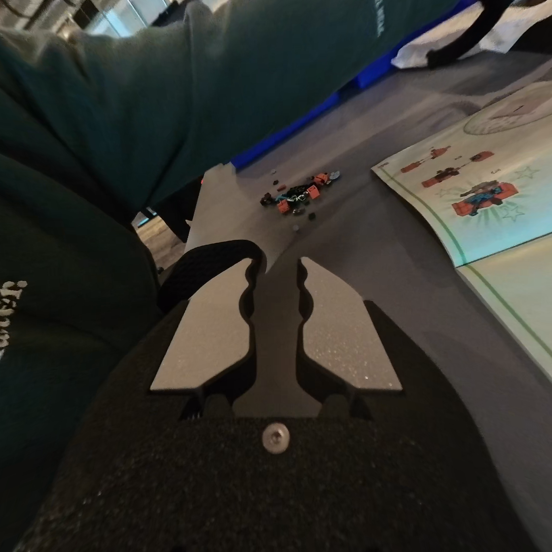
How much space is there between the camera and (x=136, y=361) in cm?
7.0

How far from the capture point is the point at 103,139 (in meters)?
0.227

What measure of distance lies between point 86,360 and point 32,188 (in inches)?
6.54

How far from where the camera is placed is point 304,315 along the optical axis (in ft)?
0.369

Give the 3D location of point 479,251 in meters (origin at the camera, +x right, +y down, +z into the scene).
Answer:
(0.149, -0.018, 0.169)

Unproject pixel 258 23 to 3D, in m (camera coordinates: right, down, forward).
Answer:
(-0.016, -0.219, 0.201)

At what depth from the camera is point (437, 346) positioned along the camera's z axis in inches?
6.17

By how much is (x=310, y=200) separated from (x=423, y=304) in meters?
0.214

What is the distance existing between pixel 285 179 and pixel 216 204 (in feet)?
0.584

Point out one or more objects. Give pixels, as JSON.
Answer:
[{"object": "blue strip", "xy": [277, 138]}]

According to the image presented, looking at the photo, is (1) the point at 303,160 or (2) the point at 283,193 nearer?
(2) the point at 283,193

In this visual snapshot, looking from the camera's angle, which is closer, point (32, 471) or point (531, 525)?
point (531, 525)

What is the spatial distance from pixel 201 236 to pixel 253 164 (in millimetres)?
220

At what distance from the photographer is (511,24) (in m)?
0.270

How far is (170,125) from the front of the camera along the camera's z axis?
0.751 feet

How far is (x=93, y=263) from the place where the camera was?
257 mm

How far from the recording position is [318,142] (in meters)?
0.428

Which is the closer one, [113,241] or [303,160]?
[113,241]
